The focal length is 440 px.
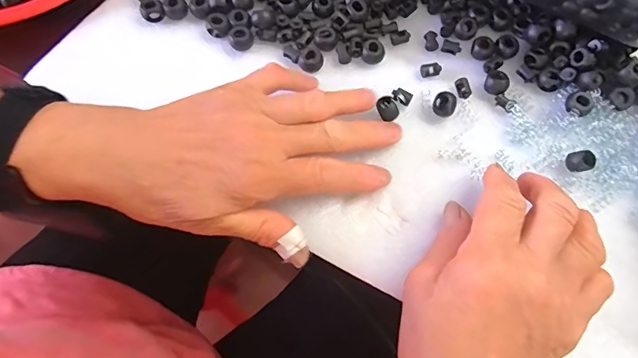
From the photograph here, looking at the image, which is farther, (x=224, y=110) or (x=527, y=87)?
(x=527, y=87)

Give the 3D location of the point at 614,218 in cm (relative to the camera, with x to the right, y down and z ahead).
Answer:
(19.5, 2.6, 28.0)

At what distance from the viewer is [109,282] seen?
1.393ft

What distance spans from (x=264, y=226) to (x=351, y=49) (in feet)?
0.480

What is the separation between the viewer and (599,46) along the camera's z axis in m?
0.298

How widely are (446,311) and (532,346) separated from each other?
45 mm

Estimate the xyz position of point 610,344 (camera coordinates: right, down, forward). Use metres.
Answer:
(0.176, 0.099, 0.260)

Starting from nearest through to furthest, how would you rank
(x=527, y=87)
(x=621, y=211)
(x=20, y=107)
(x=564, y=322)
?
1. (x=564, y=322)
2. (x=20, y=107)
3. (x=621, y=211)
4. (x=527, y=87)

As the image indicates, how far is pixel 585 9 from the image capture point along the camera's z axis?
0.990ft

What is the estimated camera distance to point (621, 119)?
297mm

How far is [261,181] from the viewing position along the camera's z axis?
9.68 inches

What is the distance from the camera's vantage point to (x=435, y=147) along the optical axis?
0.986ft

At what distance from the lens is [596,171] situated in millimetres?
287

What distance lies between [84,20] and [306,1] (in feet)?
0.541

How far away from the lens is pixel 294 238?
0.266 meters

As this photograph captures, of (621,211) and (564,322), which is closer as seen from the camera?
(564,322)

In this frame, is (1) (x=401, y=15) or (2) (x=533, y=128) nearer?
(2) (x=533, y=128)

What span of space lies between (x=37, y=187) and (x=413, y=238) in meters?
0.214

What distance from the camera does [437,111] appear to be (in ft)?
0.989

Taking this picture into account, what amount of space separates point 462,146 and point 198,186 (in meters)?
0.175

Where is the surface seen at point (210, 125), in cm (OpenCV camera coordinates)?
(-6.1, -3.1, 25.2)

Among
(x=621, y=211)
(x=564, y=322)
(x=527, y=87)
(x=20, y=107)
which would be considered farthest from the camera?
(x=527, y=87)

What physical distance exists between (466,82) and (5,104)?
28.0 cm
